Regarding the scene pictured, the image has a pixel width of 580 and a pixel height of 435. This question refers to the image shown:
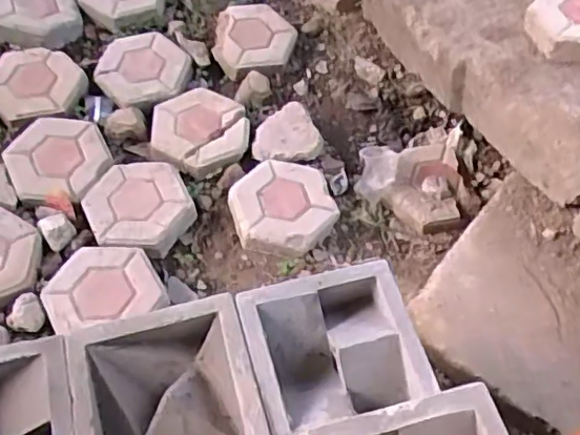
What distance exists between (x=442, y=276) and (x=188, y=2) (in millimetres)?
896

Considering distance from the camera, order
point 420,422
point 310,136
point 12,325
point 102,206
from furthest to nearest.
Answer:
point 310,136, point 102,206, point 12,325, point 420,422

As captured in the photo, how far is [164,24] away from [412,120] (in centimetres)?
61.8

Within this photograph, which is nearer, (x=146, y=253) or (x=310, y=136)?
(x=146, y=253)

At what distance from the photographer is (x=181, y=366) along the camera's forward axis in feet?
2.47

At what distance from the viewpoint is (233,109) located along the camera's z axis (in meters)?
1.37

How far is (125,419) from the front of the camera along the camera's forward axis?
0.73 meters

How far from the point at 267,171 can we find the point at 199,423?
0.67m

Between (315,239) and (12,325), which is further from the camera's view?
(315,239)

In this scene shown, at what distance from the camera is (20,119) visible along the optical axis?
4.243 feet

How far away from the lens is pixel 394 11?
1406mm

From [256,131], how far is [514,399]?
722 mm

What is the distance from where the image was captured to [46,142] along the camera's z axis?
1267 mm

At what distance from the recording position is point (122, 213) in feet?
3.97

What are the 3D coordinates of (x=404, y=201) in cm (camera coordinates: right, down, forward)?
(23.4, -3.3, 130.2)

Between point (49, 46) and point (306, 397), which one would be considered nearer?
point (306, 397)

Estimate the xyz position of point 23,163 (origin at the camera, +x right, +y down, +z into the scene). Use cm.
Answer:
(-52.3, -10.6, 124.4)

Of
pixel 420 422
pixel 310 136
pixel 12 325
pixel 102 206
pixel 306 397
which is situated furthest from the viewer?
pixel 310 136

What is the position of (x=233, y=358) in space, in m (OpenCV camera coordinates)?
(-0.064, 0.161, 0.721)

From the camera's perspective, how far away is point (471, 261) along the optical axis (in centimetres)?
116.0

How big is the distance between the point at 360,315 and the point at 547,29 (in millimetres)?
742

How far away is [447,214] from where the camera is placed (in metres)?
1.29

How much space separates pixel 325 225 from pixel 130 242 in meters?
0.37
